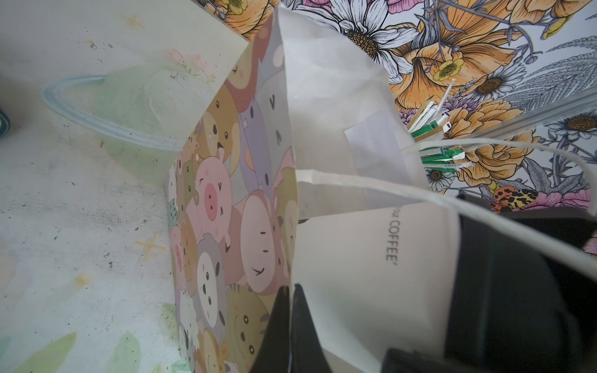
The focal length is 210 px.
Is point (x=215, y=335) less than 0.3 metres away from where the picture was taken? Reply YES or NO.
YES
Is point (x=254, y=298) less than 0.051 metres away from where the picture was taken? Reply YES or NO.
NO
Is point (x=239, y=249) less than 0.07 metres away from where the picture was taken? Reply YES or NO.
NO
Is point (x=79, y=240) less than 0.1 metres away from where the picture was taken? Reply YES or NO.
NO
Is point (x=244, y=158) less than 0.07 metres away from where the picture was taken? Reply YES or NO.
NO
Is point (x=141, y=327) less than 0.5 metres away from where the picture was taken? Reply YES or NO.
YES
